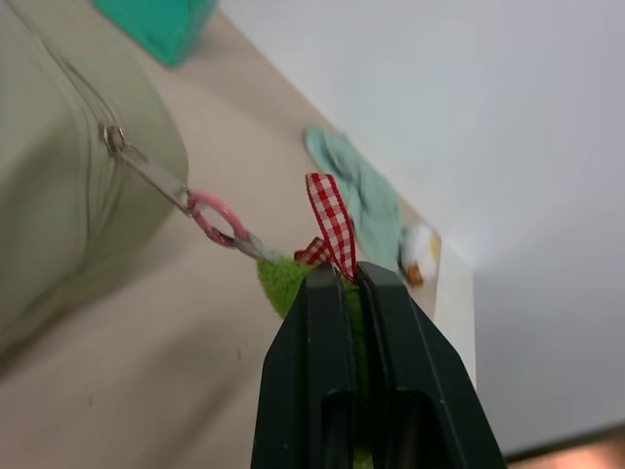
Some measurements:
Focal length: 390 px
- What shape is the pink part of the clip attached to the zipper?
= An oval ring
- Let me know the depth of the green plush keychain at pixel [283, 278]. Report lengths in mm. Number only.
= 103
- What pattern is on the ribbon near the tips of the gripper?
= The ribbon has a red and white checked gingham pattern.
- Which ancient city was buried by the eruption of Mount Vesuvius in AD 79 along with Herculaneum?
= Pompeii was buried along with Herculaneum when Mount Vesuvius erupted in AD 79.
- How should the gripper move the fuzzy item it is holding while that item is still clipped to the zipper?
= It should move gently and avoid tugging hard, so the clip and zipper aren't strained.
